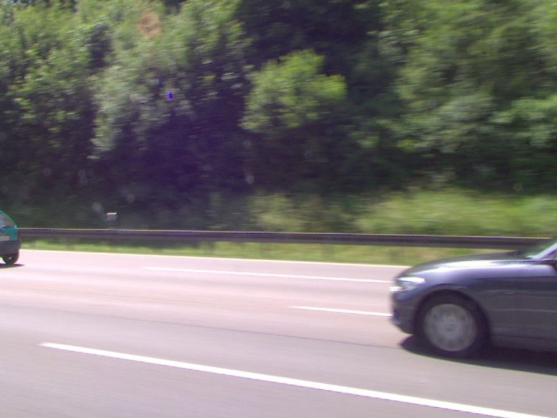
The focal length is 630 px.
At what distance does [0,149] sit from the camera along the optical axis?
3091cm

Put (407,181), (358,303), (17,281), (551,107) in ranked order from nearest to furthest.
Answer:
(358,303) < (17,281) < (551,107) < (407,181)

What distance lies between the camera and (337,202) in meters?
23.1

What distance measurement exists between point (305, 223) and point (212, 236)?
147 inches

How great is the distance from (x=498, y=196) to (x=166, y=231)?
11849mm

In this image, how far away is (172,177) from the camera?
2850 cm

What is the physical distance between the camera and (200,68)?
26231mm

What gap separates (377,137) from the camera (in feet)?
78.7

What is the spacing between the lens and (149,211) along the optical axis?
87.7ft

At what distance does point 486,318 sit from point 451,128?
17.3 m

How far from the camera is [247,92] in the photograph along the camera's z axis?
2643 cm

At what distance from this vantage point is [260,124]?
81.1 ft

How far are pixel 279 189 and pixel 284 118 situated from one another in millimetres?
2958

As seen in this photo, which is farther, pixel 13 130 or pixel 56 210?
pixel 13 130

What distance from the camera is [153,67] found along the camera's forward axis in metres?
26.8

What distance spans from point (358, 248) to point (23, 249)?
10.6 m

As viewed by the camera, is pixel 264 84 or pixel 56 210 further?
pixel 56 210

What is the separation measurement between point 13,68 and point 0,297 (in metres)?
24.7

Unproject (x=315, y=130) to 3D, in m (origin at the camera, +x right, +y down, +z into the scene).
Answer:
(1.37, -2.92, 24.86)

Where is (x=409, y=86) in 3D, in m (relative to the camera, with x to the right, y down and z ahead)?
(5.41, -4.97, 27.53)

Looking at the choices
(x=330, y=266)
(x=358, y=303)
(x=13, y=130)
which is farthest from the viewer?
(x=13, y=130)

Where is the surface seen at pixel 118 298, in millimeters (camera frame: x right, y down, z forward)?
(-2615, 1417, 10123)
